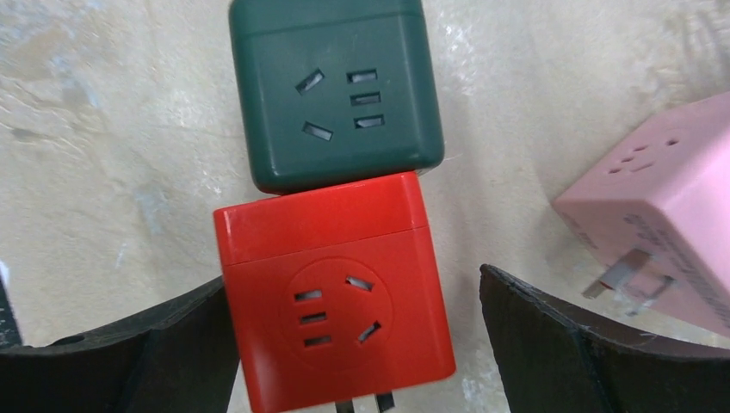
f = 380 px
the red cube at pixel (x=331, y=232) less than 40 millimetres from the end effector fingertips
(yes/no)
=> No
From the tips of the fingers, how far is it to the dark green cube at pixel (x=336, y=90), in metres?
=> I'd put it at 0.076 metres.
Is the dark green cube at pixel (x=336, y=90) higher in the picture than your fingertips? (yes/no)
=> Yes.
